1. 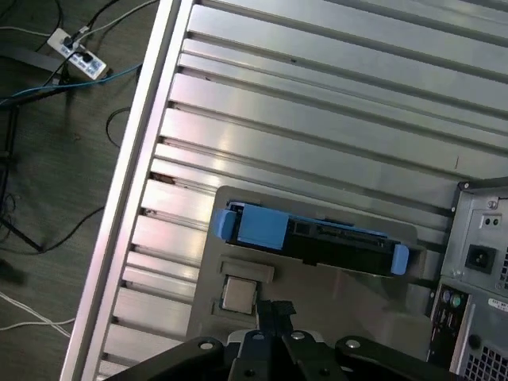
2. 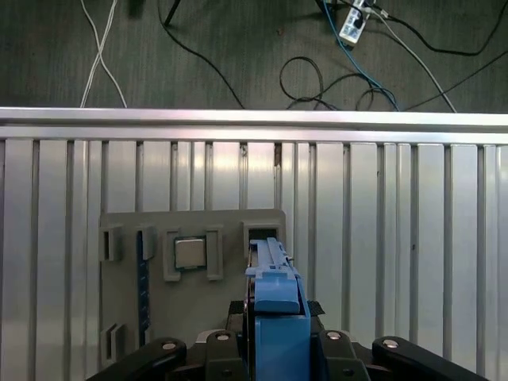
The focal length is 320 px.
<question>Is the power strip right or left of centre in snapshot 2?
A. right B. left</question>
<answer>A. right</answer>
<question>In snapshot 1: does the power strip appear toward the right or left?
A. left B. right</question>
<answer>A. left</answer>
